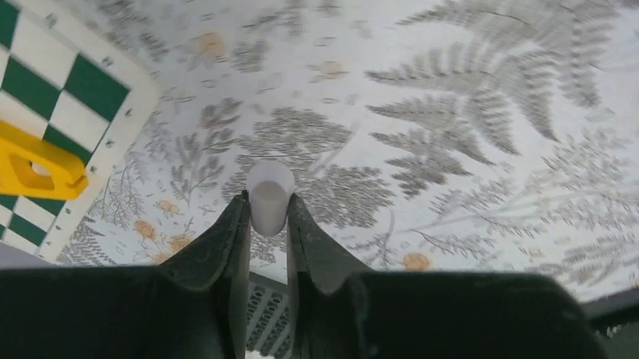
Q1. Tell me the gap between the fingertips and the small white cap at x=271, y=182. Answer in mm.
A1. approx. 17 mm

